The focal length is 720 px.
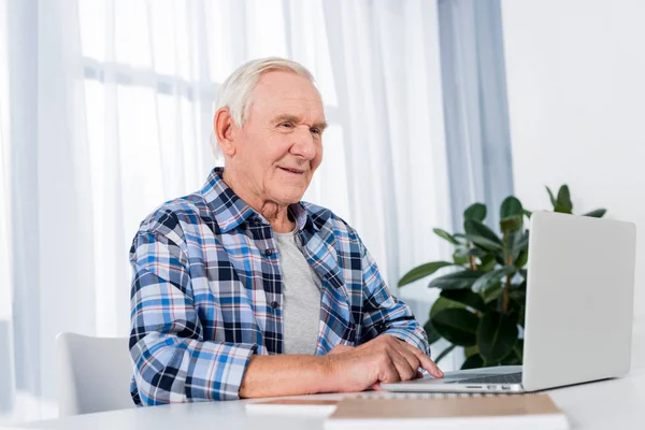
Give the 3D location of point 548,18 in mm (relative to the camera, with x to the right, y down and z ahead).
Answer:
(1032, -895, 3268)

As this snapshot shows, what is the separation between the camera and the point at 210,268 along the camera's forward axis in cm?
137

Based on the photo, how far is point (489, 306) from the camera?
295cm

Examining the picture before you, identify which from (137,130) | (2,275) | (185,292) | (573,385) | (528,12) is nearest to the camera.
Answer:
(573,385)

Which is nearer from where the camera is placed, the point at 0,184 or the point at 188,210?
the point at 188,210

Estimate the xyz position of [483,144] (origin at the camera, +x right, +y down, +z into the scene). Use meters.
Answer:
(0.87, -0.38, 3.90)

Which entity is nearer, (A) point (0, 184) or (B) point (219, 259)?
(B) point (219, 259)

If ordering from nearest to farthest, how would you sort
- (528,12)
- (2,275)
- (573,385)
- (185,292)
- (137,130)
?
1. (573,385)
2. (185,292)
3. (2,275)
4. (137,130)
5. (528,12)

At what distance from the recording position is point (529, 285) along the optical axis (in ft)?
2.85

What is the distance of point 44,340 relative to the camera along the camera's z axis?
2301mm

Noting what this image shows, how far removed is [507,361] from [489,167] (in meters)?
1.25

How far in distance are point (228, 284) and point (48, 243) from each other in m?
1.20

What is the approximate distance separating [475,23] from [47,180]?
251 centimetres

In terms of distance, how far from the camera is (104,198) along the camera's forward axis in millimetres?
2514

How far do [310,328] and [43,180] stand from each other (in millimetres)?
1294

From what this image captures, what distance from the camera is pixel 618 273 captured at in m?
1.12

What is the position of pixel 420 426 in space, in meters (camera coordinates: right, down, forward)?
(0.08, 0.18, 0.59)

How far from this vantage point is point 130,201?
258 cm

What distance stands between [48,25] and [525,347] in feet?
6.83

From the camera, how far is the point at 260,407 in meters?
0.84

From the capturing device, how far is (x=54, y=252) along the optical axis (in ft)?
7.73

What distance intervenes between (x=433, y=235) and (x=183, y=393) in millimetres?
2680

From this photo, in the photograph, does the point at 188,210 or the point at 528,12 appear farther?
the point at 528,12
